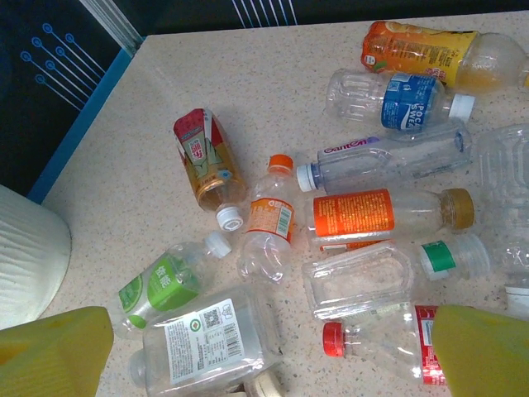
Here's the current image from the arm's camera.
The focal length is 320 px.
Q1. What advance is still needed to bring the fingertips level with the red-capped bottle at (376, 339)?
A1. About 14.7 centimetres.

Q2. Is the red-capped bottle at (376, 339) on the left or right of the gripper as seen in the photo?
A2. Right.

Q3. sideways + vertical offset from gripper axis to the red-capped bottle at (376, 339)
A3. 10.3 centimetres to the right, 17.9 centimetres down.

